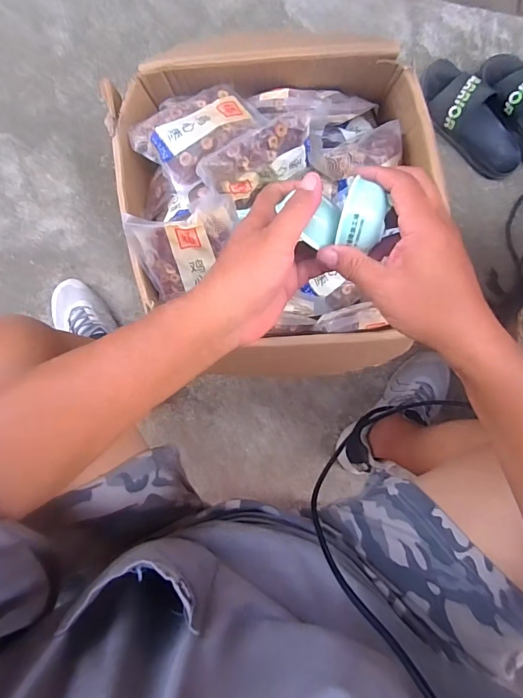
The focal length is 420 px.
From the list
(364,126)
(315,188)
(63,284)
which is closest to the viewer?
(315,188)

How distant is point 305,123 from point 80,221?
54.1 centimetres

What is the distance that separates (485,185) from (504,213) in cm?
7.0

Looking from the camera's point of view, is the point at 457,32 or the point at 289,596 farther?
the point at 457,32

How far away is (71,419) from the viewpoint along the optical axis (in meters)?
0.295

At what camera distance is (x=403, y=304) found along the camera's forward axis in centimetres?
31.4

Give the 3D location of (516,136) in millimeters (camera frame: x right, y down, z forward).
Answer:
(508, -429, 843)

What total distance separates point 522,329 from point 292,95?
0.478 metres

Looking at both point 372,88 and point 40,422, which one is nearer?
point 40,422

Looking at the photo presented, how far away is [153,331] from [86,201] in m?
0.664

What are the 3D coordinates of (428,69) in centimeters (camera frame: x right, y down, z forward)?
(34.1, -57.7, 84.7)

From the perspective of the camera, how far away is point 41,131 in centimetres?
82.8

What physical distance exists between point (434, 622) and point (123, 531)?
308mm

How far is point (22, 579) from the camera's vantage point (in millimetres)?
273

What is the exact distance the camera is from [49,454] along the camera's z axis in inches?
11.48

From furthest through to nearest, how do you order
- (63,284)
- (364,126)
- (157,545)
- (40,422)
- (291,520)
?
1. (63,284)
2. (364,126)
3. (291,520)
4. (157,545)
5. (40,422)

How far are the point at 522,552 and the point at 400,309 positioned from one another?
28.4cm

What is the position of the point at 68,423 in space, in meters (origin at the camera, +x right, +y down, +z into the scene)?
(-0.137, 0.051, 0.295)

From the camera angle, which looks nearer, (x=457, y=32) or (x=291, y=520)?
(x=291, y=520)

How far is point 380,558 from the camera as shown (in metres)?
0.467

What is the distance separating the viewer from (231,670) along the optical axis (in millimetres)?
261

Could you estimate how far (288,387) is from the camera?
88.5 centimetres

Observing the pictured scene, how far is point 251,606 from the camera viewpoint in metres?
0.316
